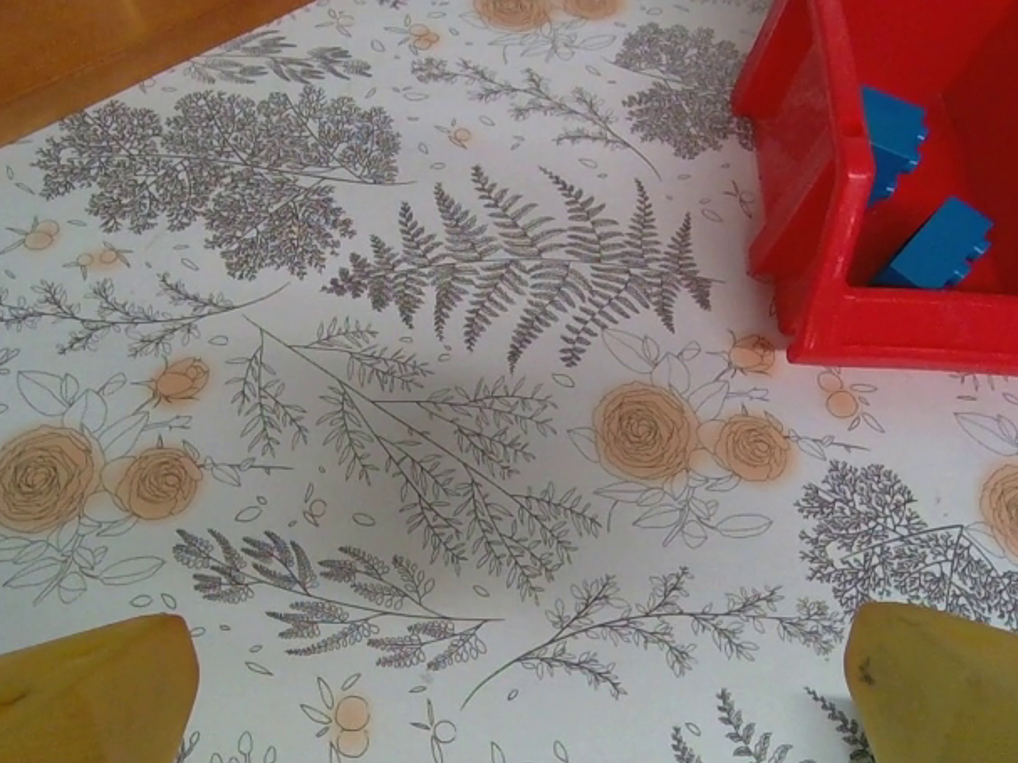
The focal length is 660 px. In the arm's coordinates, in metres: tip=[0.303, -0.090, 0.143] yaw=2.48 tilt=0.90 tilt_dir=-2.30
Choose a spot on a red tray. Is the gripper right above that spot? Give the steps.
Red tray: pixel (804, 202)
Going straight down, the gripper lands at: (484, 682)
Offset right in the picture: about 0.109 m
Offset up in the picture: about 0.152 m
Picture right, in the arm's axes = (cos(yaw), sin(yaw)) = (cos(2.48), sin(2.48)) = (-0.789, 0.614)
Picture up, in the arm's axes = (-sin(yaw), cos(yaw)) = (-0.614, -0.789)
Move = offset right * picture right + offset up * picture up = 0.109 * (-0.789, 0.614) + 0.152 * (-0.614, -0.789) = (-0.179, -0.053) m
Goal = tip + move = (0.303, -0.090) + (-0.179, -0.053) = (0.124, -0.143) m
Length of the move = sqrt((-0.179)^2 + (-0.053)^2) = 0.187 m
Lined up (within 0.02 m)? 0.187 >= 0.02, so no
